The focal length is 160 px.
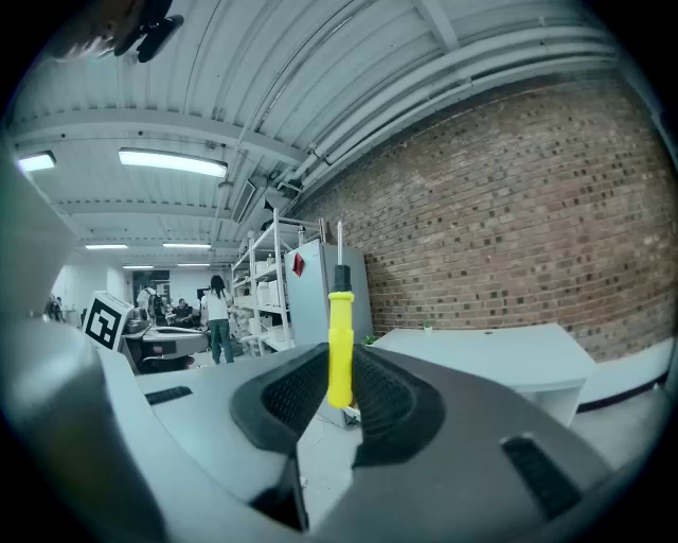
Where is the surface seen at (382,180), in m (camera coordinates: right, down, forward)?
(0.397, -0.830, 1.362)

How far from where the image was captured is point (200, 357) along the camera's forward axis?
238.0 cm

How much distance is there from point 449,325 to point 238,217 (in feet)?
11.010

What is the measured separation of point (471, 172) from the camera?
84.0 cm

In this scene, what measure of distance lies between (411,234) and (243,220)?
3.045m

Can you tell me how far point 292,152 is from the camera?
1619 millimetres

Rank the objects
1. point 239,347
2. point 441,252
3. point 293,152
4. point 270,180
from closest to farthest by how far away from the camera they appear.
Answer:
point 441,252 → point 293,152 → point 270,180 → point 239,347

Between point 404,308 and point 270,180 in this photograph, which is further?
point 270,180

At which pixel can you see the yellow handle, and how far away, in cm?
(340, 345), 10.7 cm

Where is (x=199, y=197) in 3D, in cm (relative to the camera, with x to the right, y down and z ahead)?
(-245.2, -125.2, 212.4)

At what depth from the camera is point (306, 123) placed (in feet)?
4.438

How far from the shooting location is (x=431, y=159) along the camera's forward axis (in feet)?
3.390

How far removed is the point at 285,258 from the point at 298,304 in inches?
17.54

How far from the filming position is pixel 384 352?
0.317 ft

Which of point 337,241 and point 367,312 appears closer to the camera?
point 367,312

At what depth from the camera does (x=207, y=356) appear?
245.5 cm

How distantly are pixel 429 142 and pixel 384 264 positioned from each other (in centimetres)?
112.8

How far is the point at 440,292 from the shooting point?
41.76 inches
